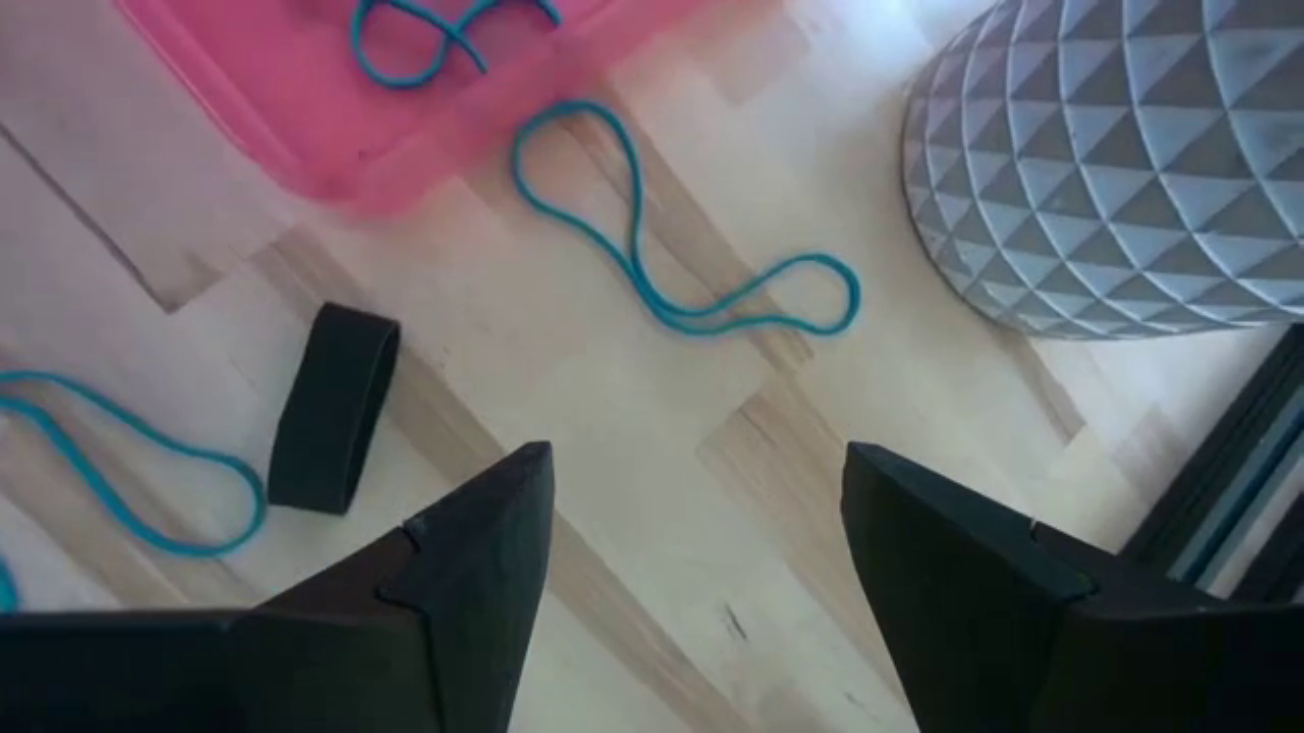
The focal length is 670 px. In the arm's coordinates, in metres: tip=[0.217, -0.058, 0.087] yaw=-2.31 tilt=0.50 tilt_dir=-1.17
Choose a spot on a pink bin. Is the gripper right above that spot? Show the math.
Pink bin: pixel (359, 143)
Going straight down, the gripper lands at: (608, 452)
Offset right in the picture ≈ -0.078 m
Offset up in the picture ≈ 0.091 m
Picture right, in the arm's axes = (cos(yaw), sin(yaw)) = (cos(-2.31), sin(-2.31)) = (-0.674, -0.739)
Picture up, in the arm's axes = (-sin(yaw), cos(yaw)) = (0.739, -0.674)
Move = offset right * picture right + offset up * picture up = -0.078 * (-0.674, -0.739) + 0.091 * (0.739, -0.674) = (0.120, -0.004) m
Target = tip + move = (0.217, -0.058) + (0.120, -0.004) = (0.337, -0.062) m
Length of the move = sqrt(0.120^2 + (-0.004)^2) = 0.120 m
Lined up (within 0.02 m)? 0.120 >= 0.02, so no
